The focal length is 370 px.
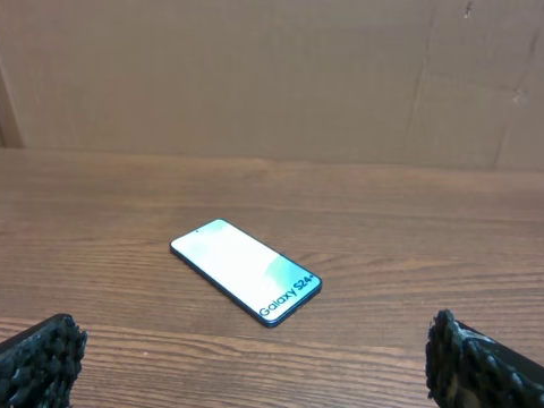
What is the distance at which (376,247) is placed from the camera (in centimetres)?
41.5

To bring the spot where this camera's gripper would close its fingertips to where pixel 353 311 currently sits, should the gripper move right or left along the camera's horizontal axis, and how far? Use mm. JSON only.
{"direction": "right", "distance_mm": 76}

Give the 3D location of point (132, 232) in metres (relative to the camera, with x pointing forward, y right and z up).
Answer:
(0.430, -0.166, -0.034)

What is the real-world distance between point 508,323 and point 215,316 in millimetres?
253

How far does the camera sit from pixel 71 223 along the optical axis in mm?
445

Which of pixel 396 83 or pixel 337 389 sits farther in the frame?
pixel 396 83

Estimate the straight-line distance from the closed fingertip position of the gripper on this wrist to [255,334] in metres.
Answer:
0.223

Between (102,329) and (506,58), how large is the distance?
0.616 m

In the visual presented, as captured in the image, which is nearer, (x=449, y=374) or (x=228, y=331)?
(x=449, y=374)

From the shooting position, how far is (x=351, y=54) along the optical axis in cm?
54.4

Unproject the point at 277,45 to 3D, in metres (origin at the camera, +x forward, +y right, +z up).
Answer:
(0.544, 0.007, 0.234)

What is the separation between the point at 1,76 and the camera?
59.6cm

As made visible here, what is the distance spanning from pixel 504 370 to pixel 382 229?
1.265ft

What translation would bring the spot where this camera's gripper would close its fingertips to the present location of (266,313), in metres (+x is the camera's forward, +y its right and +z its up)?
(0.221, 0.000, -0.060)

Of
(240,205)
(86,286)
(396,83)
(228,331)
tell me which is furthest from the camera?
(396,83)

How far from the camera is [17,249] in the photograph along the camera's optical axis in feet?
1.303

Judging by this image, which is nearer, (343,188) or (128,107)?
(343,188)

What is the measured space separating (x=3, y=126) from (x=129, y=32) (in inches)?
12.08

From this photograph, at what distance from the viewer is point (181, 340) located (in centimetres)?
29.8

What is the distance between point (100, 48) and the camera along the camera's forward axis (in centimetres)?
56.3

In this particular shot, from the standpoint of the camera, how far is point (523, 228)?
1.486 feet

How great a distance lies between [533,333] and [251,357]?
9.33 inches

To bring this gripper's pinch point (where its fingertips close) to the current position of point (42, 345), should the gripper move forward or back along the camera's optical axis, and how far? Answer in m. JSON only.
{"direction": "back", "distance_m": 0.017}

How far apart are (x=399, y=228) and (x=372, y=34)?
0.930 ft

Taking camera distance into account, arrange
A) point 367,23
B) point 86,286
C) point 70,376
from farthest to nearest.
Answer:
point 367,23
point 86,286
point 70,376

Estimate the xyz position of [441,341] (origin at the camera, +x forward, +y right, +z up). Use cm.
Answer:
(9.6, 4.4, -3.6)

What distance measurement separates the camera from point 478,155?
0.603 meters
